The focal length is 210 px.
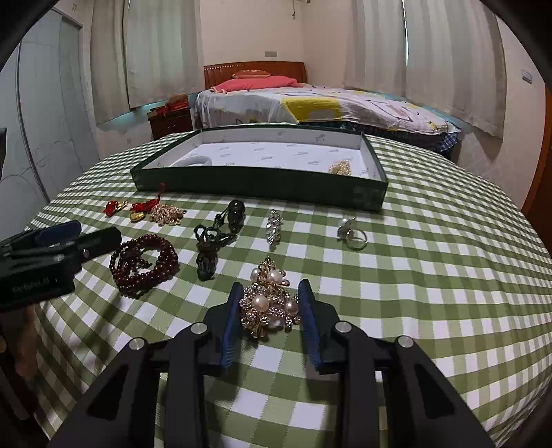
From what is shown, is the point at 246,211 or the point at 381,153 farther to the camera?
the point at 381,153

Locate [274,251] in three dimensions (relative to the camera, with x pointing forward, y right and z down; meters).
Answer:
(0.165, 0.004, 0.012)

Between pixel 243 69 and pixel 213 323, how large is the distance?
9.310 ft

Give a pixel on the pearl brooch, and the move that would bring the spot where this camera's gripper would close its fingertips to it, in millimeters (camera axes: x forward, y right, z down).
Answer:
(271, 302), offset (-14, 0, 1)

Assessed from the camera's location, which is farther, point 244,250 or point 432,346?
point 244,250

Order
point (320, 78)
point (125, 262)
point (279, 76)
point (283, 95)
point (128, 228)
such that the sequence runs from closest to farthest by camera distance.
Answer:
point (125, 262) < point (128, 228) < point (283, 95) < point (279, 76) < point (320, 78)

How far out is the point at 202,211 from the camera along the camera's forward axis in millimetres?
213

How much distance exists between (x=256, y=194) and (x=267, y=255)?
0.087m

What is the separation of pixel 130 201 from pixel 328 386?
30.5 centimetres

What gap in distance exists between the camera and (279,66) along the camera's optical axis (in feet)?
6.917

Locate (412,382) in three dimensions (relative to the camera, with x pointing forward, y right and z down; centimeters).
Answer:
(4.2, 4.5, 4.6)

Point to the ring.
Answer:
[352,234]

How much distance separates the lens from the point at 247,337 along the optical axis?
11.2 centimetres

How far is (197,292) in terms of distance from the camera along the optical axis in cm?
13.8

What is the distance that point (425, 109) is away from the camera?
3.485 feet

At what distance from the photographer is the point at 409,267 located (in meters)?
0.140

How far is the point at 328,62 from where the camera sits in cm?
183.4

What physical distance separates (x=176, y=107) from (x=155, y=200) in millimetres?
2185

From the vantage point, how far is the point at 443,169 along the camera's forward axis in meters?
0.304
